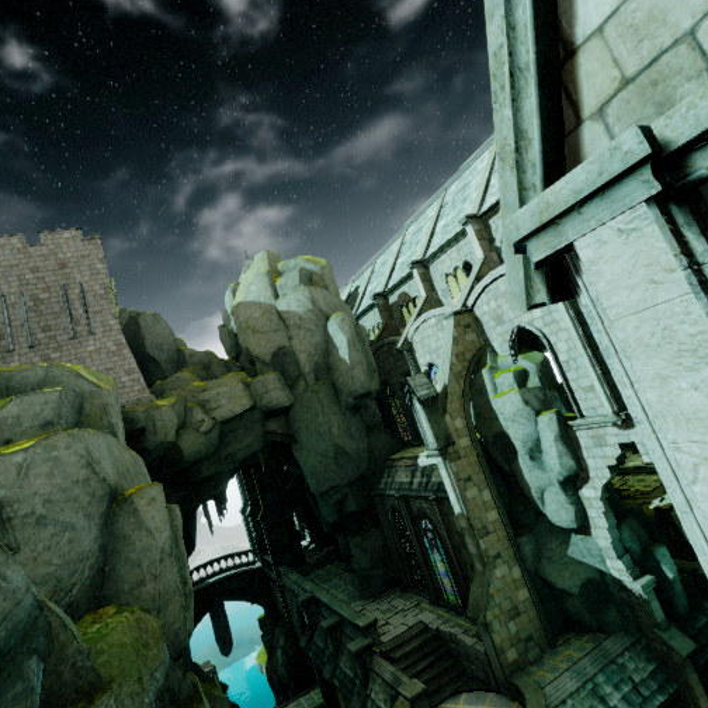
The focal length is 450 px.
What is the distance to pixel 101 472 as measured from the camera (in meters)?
14.9

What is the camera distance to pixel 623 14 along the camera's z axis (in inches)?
81.6

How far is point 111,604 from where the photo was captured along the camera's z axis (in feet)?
47.3

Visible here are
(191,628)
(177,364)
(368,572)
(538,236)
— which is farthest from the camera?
(177,364)

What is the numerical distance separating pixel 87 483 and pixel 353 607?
64.3 feet

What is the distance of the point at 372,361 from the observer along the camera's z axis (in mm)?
29973

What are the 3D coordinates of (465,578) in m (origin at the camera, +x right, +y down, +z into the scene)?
(5.23, 10.53, 22.79)

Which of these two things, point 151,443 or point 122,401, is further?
point 122,401

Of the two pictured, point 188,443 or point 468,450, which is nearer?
point 468,450

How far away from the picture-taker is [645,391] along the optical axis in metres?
2.11

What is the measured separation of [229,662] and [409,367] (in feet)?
223

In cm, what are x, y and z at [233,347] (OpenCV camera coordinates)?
(-1100, -73, 4036)

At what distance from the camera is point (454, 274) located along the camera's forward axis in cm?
2870

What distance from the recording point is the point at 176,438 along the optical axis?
949 inches

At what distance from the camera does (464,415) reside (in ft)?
71.1

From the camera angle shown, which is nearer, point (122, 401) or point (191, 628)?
point (191, 628)

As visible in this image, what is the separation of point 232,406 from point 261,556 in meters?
24.3

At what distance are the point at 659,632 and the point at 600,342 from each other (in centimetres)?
2191

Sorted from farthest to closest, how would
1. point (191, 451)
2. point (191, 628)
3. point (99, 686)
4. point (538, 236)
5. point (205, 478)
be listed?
1. point (205, 478)
2. point (191, 451)
3. point (191, 628)
4. point (99, 686)
5. point (538, 236)

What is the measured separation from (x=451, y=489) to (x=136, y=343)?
28.2 meters

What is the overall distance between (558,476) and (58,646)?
1826 cm

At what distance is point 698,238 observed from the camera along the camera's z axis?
1836 mm

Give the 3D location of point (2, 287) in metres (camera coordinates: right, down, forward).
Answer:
(-21.01, -4.03, 25.32)
